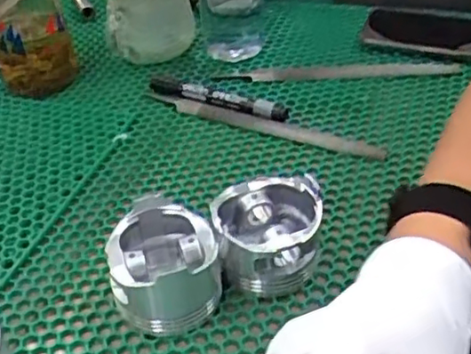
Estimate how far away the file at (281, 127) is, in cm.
57.2
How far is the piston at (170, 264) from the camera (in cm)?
41.0
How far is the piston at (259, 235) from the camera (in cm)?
43.0
